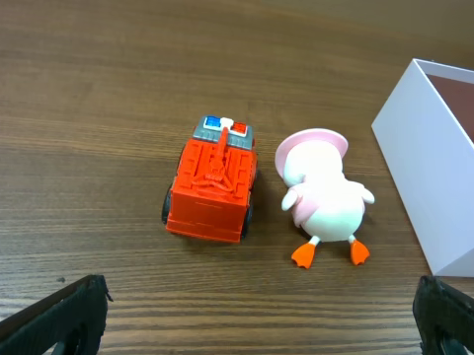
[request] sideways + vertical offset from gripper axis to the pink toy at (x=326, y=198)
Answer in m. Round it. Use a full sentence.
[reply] The sideways and vertical offset from the gripper's axis to the pink toy at (x=326, y=198) is 0.05 metres to the right and 0.04 metres down.
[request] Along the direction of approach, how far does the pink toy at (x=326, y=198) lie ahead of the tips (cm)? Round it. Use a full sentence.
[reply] Projected onto the approach axis, the distance from the fingertips to the pink toy at (x=326, y=198) comes to 13 centimetres.
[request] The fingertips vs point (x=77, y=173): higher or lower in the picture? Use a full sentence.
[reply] In the picture, the fingertips appear lower than point (x=77, y=173).
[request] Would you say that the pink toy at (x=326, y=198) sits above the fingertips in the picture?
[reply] Yes.
